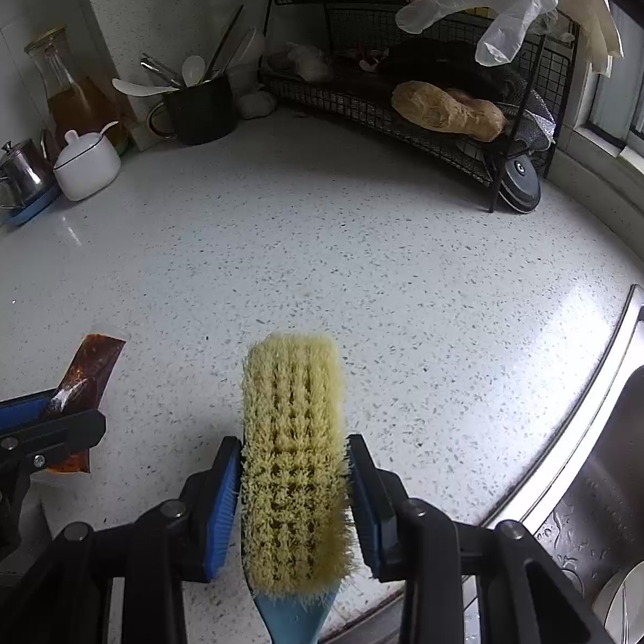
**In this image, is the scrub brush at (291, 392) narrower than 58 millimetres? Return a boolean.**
true

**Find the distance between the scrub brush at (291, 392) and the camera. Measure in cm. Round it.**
11 centimetres

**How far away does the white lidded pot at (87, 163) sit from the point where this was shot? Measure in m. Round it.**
0.30 metres

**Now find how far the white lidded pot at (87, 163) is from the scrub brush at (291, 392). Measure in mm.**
406 millimetres

